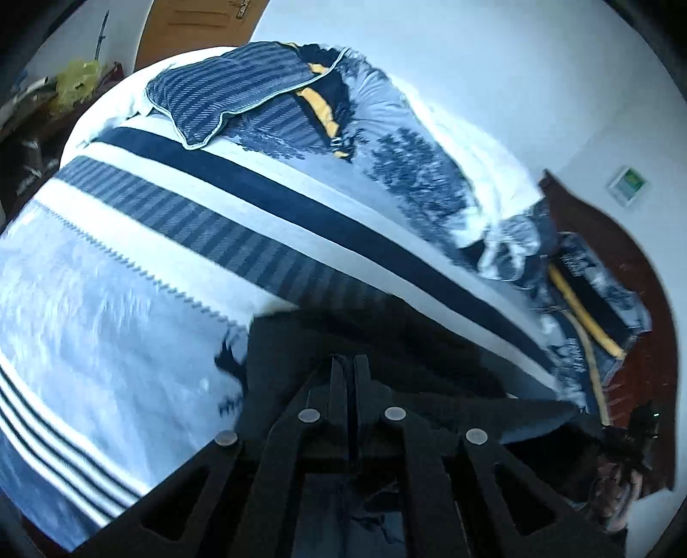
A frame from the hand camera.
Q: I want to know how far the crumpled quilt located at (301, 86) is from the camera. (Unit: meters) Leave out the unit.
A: 0.540
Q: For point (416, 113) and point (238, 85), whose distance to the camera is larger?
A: point (416, 113)
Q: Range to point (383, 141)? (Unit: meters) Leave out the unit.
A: 0.667
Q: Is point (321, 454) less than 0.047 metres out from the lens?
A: No.
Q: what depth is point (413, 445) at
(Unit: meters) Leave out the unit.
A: 0.062
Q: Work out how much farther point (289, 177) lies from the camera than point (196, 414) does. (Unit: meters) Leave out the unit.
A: 0.301
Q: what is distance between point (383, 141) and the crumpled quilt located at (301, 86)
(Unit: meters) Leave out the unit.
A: 0.286
